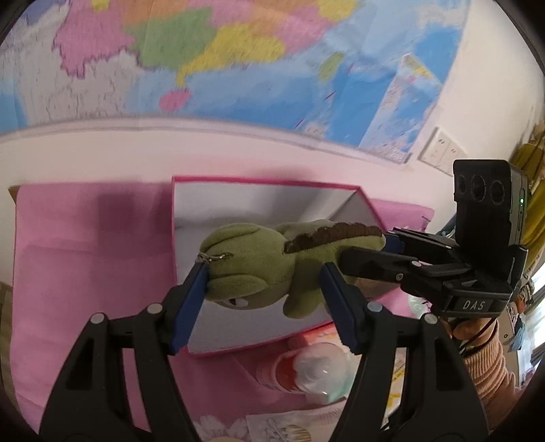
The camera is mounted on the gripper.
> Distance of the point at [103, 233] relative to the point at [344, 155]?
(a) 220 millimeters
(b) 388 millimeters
b
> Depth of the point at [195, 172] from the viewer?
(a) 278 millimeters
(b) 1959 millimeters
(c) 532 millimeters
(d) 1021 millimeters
a
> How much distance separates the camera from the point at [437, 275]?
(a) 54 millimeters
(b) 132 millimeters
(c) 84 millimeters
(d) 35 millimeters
c
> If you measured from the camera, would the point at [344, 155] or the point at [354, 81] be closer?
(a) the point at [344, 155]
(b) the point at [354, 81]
b
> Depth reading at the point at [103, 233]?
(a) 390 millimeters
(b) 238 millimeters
b
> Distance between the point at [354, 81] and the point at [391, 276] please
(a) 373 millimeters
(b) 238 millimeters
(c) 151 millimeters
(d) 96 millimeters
b
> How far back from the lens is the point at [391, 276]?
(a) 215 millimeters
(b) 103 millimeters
b
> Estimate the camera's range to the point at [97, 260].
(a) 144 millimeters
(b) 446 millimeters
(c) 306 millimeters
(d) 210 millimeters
d
